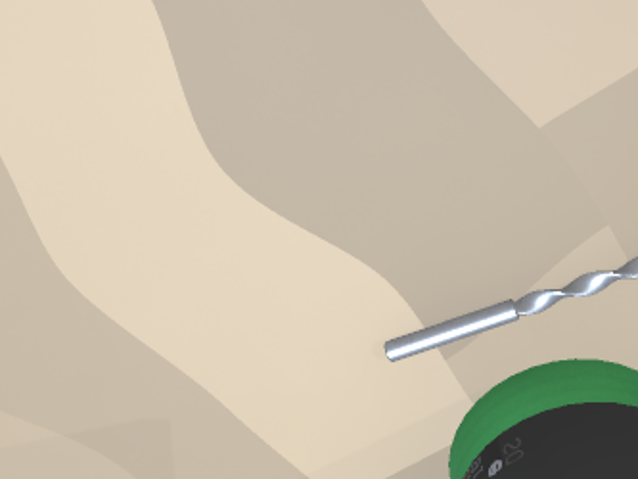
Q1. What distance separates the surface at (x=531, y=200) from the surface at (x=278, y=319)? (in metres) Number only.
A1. 0.052

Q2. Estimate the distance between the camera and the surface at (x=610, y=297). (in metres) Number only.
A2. 0.187

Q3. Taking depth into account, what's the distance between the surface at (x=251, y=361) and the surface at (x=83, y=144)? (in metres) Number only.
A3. 0.051

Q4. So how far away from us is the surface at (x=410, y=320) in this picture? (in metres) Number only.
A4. 0.190

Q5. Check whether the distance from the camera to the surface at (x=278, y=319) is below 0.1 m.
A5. nope

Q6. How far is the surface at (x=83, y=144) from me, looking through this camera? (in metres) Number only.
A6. 0.177

